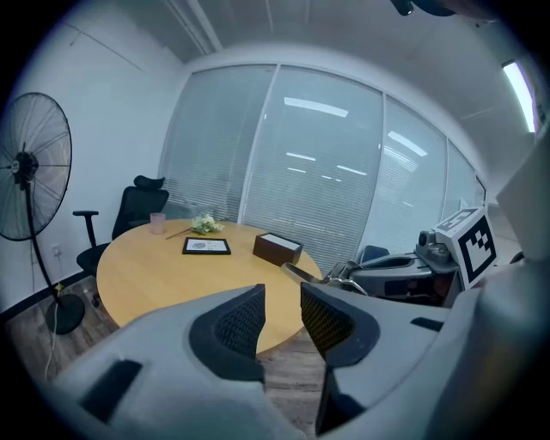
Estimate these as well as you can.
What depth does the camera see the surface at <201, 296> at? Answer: 11.2 inches.
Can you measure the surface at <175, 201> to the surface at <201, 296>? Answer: 49.3 inches.
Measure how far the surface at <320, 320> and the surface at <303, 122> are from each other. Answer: 47.6 inches.
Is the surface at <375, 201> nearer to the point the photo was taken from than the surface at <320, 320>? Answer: Nope.
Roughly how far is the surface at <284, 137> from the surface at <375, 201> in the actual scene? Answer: 36.2 inches.
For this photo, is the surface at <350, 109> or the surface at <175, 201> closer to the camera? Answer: The surface at <350, 109>.
